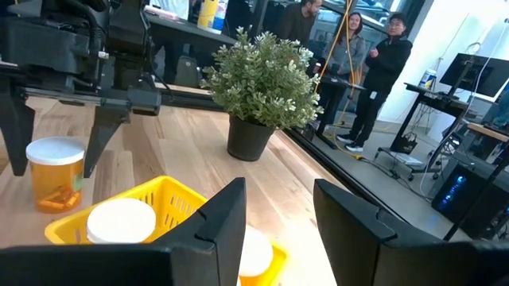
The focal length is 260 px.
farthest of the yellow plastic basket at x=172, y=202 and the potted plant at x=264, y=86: The potted plant.
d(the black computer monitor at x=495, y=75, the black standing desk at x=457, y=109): 17 inches.
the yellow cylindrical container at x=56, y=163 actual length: 3 inches.
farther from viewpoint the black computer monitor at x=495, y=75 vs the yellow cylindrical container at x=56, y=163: The black computer monitor.
